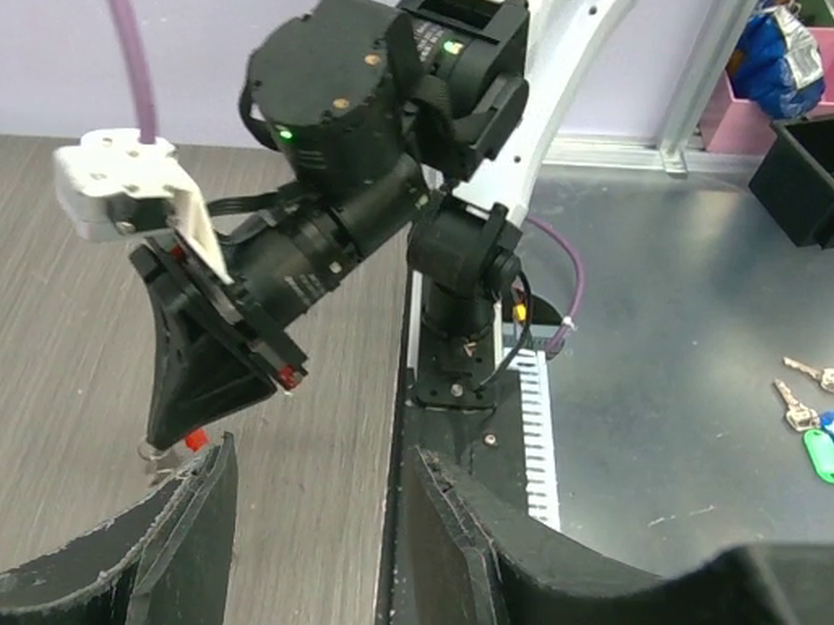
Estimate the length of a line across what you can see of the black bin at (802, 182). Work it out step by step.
Physical size ≈ 13.3 cm
Edge pixels: (802, 119), (802, 245)
Size in the image = 245 - 119 = 126 px
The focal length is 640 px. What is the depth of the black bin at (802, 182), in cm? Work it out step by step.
Depth = focal length × physical size / size in the image = 640 × 13.3 / 126 = 67.6 cm
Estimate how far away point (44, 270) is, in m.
0.675
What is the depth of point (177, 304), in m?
0.292
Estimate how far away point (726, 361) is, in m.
0.584
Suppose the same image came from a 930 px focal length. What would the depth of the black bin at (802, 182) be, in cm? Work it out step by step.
Depth = focal length × physical size / size in the image = 930 × 13.3 / 126 = 98.2 cm
